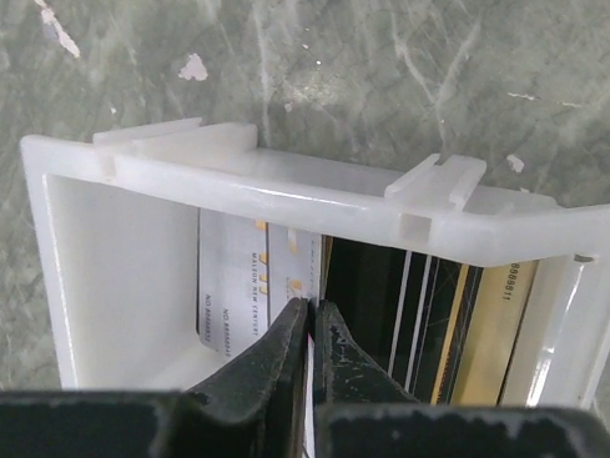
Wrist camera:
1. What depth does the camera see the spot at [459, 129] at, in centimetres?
17.2 cm.
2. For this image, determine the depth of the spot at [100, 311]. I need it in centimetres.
18.3 cm.
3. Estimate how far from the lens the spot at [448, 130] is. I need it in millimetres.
174 mm.
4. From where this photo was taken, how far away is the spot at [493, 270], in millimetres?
171 mm.
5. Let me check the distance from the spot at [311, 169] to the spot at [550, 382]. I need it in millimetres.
112 mm.
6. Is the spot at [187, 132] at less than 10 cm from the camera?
No.
